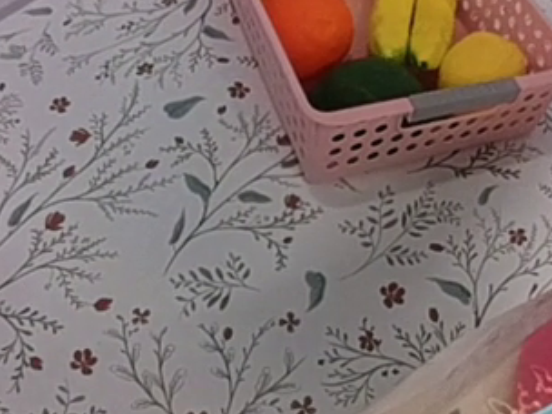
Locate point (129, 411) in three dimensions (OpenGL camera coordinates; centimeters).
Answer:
(-8.6, -11.9, -34.3)

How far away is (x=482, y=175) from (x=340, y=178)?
10.7 centimetres

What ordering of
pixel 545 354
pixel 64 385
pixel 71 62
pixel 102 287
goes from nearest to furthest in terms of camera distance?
pixel 545 354 < pixel 64 385 < pixel 102 287 < pixel 71 62

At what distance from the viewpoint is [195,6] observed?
1.743ft

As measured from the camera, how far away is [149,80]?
482mm

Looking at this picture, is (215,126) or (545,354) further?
(215,126)

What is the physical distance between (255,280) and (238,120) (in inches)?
5.23

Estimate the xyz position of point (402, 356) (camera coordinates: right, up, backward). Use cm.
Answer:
(7.7, -9.1, -36.4)

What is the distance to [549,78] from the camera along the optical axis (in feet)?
1.254

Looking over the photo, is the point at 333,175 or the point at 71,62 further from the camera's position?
the point at 71,62

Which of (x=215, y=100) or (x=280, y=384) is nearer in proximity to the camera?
(x=280, y=384)

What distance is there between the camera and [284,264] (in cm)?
39.7

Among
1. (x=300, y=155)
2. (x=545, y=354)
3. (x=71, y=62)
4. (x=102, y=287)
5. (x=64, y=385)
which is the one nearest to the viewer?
(x=545, y=354)

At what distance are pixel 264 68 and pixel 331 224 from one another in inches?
5.16

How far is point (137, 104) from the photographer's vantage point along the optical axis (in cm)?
46.8

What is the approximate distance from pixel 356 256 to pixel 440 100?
11.4 centimetres

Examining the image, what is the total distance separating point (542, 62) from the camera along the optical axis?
16.96 inches

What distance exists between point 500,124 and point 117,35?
0.324 meters

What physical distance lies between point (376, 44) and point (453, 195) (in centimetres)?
12.3

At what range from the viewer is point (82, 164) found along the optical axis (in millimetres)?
437

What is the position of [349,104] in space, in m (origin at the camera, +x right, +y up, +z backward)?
(0.047, 0.067, -0.398)

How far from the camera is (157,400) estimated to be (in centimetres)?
34.7

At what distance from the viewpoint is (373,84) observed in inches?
15.82
